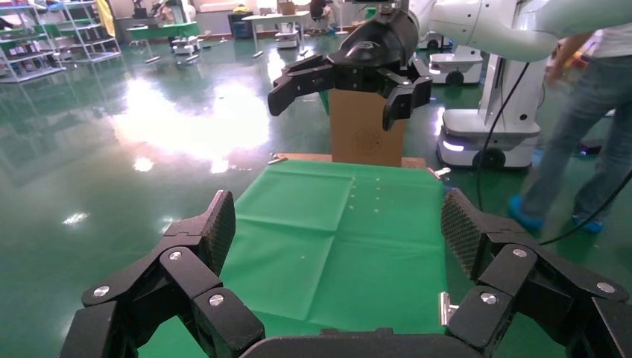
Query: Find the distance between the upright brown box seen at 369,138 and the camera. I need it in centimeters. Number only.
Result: 178.7
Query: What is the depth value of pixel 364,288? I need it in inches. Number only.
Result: 26.8
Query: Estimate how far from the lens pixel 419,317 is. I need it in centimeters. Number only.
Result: 61.6
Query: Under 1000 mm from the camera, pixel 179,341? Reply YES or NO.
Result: YES
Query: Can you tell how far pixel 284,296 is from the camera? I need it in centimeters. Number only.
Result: 66.7
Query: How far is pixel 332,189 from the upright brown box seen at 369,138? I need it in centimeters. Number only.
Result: 86.6
